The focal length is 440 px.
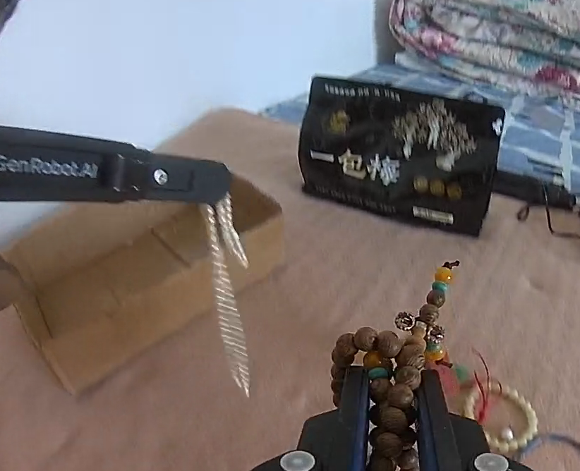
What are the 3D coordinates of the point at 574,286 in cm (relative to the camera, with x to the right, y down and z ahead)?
(29.9, 5.2, 38.7)

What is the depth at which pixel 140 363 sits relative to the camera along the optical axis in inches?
13.77

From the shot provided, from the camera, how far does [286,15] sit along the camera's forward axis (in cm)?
85.5

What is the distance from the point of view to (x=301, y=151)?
21.04 inches

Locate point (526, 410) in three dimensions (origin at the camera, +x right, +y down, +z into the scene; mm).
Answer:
(175, 134, 274)

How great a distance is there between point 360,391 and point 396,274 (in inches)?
13.12

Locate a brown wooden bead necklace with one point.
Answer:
(392, 433)

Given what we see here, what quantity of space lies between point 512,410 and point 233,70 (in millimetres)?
745

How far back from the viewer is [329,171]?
527 millimetres

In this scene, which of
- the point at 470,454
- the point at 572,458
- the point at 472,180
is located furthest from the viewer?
the point at 472,180

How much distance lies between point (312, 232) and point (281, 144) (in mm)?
251

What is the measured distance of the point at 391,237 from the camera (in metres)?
0.475

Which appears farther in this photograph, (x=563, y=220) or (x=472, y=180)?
(x=563, y=220)

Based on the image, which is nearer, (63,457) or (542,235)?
(63,457)

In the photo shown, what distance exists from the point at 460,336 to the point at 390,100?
10.84 inches

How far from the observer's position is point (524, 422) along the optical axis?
269 mm

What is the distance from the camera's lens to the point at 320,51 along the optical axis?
99.6cm

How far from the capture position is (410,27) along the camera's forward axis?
1090 millimetres
